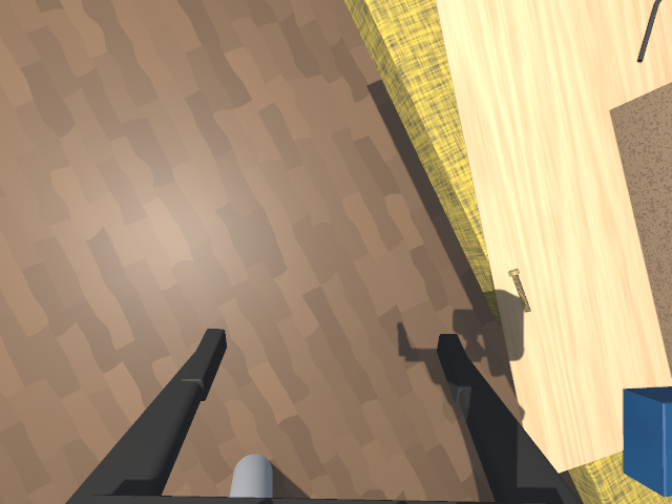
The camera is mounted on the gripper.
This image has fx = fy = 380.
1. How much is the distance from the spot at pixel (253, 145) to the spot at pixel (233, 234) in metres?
0.221
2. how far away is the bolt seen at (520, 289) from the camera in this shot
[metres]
0.244
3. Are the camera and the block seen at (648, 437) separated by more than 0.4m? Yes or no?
No
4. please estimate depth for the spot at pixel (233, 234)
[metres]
0.906
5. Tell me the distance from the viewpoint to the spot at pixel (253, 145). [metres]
0.920
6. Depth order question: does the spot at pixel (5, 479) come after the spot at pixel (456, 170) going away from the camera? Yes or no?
Yes
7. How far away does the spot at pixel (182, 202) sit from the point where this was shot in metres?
0.888
